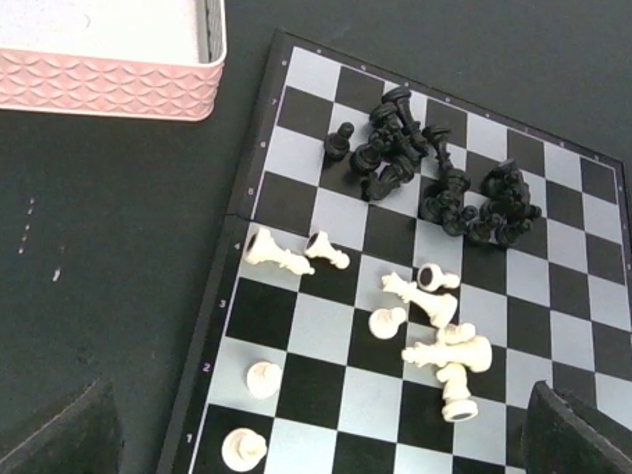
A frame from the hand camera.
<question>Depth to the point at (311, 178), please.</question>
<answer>Roughly 31 cm.</answer>
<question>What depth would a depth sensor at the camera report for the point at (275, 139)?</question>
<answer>Close to 31 cm.</answer>
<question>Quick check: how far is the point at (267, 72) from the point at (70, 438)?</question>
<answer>approx 29 cm</answer>
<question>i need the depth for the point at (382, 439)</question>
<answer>The point at (382, 439) sits about 27 cm away.</answer>
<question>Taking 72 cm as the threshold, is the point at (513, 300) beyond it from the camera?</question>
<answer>Nope.</answer>
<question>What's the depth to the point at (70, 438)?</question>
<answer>Close to 8 cm.</answer>
